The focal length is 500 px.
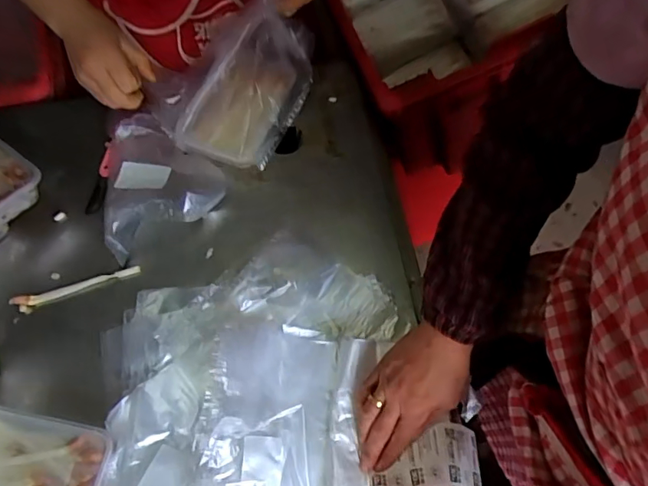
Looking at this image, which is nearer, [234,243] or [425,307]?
[425,307]

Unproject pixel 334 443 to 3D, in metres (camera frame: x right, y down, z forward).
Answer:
(0.011, 0.208, 0.515)

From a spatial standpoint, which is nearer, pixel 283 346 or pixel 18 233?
pixel 283 346

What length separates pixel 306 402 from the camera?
0.538 m

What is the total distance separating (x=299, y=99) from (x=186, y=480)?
1.544 ft

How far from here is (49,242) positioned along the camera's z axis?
2.061 ft

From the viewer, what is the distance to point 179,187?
59.6cm

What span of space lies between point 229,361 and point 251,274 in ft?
0.360

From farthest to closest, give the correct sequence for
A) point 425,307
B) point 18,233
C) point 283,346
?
point 18,233, point 283,346, point 425,307

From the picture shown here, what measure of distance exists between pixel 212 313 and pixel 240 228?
11.9cm

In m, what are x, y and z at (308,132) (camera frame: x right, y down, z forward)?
(-0.021, -0.152, 0.686)

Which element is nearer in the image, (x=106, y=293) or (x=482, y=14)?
(x=106, y=293)

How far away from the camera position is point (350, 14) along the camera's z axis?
84.8 centimetres

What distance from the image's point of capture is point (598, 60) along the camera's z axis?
30.9cm

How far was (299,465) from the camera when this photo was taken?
50.4 cm

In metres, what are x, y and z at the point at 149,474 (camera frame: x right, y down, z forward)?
(-0.171, 0.227, 0.489)

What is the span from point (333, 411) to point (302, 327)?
0.097 m

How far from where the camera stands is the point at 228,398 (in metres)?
0.486

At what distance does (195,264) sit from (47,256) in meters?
0.185

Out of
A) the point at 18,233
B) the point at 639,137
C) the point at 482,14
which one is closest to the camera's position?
the point at 639,137

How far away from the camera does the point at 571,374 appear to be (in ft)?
1.126

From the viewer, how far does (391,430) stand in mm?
489

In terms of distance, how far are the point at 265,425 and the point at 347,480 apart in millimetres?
98
